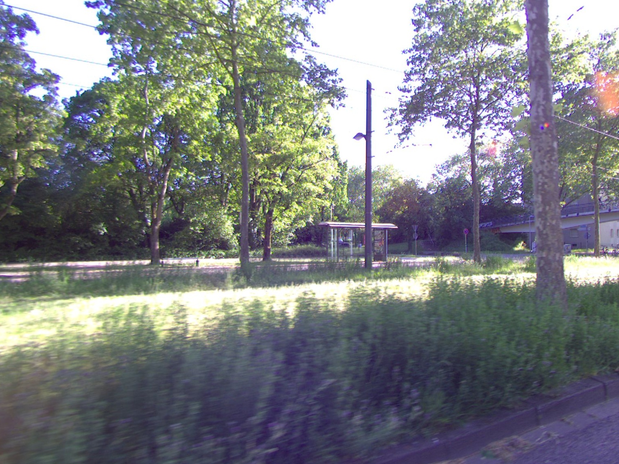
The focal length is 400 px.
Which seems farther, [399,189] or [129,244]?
[399,189]

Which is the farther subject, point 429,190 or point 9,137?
point 429,190

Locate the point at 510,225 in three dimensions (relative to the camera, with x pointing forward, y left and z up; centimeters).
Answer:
(5575, -2863, 95)

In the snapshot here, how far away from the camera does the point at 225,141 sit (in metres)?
23.3

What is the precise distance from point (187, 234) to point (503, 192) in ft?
153

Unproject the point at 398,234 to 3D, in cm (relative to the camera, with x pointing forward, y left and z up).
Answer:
(6606, -1481, -33)

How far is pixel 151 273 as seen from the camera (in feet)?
40.9

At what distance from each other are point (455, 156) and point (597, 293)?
214 feet

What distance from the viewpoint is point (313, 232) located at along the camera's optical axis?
4060 centimetres

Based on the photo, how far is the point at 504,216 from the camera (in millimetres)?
60476

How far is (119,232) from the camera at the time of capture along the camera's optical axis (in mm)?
28518

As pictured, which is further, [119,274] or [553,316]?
[119,274]

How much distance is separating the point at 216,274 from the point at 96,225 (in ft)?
59.9

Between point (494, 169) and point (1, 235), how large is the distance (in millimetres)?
58886

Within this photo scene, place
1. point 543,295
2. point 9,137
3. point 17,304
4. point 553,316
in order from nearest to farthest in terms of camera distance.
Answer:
point 553,316, point 543,295, point 17,304, point 9,137

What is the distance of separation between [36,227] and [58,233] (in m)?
1.51

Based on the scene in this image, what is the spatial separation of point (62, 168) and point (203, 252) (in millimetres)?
12917

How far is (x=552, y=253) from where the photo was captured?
16.1ft

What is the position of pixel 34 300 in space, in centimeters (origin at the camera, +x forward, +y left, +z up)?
(864, 575, -139)

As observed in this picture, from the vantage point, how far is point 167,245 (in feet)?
99.7

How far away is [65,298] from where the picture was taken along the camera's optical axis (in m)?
8.87

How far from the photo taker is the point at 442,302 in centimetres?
408

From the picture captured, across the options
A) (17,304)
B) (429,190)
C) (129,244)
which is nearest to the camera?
(17,304)
